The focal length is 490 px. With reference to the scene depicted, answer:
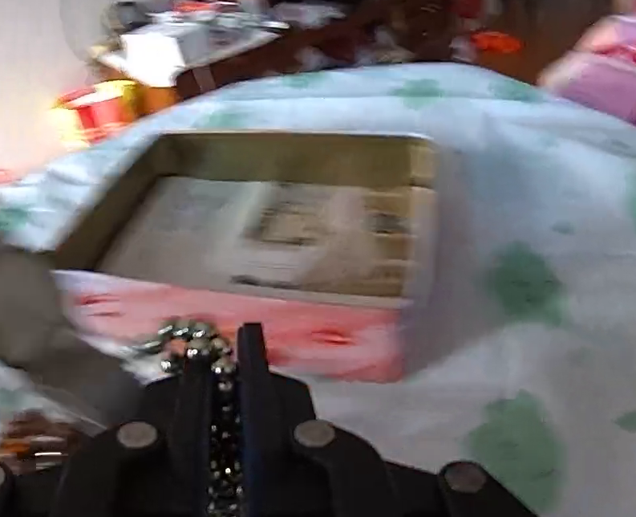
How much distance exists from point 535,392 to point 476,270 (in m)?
0.08

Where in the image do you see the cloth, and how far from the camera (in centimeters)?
(609, 335), 21.3 centimeters

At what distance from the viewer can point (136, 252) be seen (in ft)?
0.98

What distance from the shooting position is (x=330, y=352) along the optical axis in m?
0.21

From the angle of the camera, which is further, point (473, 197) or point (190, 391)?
point (473, 197)

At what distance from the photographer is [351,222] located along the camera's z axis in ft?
0.99

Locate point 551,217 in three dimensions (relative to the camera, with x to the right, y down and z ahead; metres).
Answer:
(0.148, -0.022, 0.283)

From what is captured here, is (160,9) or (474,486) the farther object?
(160,9)

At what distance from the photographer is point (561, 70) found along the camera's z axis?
2.084 ft

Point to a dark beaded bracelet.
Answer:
[192, 336]

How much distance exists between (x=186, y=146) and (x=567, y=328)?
27.1cm

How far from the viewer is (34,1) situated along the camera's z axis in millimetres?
1147

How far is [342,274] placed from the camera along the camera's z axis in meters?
0.27

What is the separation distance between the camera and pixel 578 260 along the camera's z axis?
254mm

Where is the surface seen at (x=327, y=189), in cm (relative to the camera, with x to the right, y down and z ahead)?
(0.7, -4.7, 33.1)

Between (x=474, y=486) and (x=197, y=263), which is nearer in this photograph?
(x=474, y=486)

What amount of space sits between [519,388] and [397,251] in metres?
0.11

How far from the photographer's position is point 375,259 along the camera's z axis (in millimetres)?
276

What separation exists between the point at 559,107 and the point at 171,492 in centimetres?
41.3
